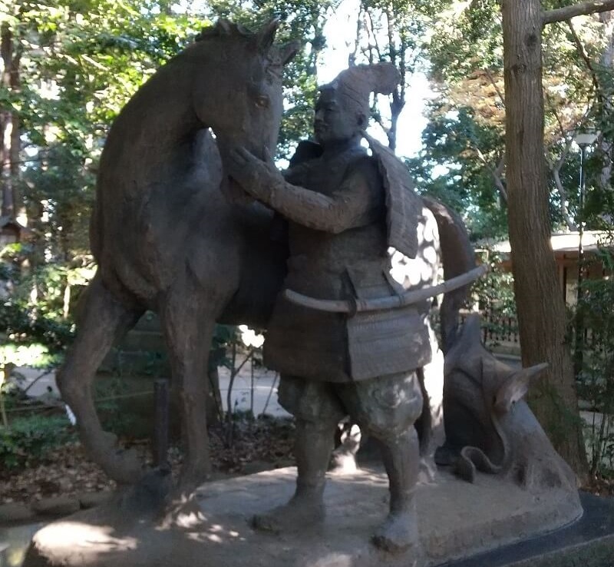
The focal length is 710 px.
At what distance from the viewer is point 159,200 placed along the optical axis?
239 cm

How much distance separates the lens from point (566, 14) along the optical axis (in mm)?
4973

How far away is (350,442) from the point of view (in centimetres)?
343

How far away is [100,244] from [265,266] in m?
0.60

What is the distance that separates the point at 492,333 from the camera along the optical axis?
8.29m

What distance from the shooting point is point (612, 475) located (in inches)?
204

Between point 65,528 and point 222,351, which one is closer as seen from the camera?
point 65,528

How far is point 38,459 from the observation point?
557cm

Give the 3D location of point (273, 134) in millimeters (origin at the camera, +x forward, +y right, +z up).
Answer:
(2307, -108, 483)

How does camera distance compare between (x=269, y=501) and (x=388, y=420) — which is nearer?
(x=388, y=420)

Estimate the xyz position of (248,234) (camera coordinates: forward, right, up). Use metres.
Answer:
(2.66, -0.22, 0.18)

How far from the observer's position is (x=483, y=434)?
3.39m

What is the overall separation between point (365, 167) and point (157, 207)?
703 mm

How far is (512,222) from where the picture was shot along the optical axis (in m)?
4.95

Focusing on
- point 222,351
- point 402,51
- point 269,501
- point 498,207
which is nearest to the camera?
point 269,501

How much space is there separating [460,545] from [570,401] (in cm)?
265

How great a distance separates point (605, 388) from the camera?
16.9 ft

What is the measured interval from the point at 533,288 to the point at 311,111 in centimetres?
387

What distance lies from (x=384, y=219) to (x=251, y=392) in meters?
4.45

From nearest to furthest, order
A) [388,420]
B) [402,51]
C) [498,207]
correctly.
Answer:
[388,420] < [402,51] < [498,207]

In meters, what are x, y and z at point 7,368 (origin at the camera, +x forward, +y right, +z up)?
(5.27, -2.22, -0.63)

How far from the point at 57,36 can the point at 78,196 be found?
1939 mm
